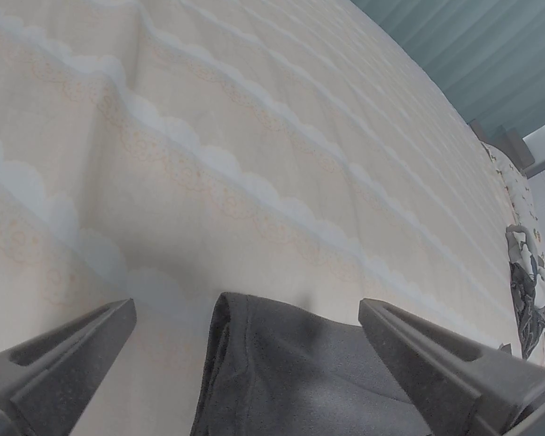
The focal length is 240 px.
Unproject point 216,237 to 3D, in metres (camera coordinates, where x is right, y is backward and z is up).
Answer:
(-0.027, -0.119, -0.010)

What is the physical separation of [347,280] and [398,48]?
1007 mm

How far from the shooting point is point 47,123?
0.08 metres

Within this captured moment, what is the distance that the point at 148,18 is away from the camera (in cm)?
13.8

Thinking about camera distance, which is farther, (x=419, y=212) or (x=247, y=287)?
(x=419, y=212)

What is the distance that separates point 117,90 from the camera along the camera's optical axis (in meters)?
0.10

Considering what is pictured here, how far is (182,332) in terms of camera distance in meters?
0.10

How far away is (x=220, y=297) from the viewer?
0.11 meters

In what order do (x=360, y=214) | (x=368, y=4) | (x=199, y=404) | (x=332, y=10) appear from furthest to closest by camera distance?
(x=368, y=4), (x=332, y=10), (x=360, y=214), (x=199, y=404)

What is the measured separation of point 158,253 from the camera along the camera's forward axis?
0.331 ft

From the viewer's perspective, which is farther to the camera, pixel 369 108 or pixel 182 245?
pixel 369 108

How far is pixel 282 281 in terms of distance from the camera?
0.434ft

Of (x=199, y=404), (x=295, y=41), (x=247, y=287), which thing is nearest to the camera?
(x=199, y=404)

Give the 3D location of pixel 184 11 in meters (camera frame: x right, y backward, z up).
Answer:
(-0.078, -0.167, 0.191)

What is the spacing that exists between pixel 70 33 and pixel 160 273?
17.1cm

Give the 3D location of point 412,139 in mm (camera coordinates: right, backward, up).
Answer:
(221, -341, 116)

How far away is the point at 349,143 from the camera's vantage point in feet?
0.73

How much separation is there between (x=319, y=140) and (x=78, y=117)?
0.559 ft

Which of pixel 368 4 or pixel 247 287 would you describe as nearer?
pixel 247 287

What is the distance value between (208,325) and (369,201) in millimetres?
165

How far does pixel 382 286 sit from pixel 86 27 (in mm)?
290

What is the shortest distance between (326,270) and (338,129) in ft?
0.45

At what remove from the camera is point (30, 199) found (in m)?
0.07
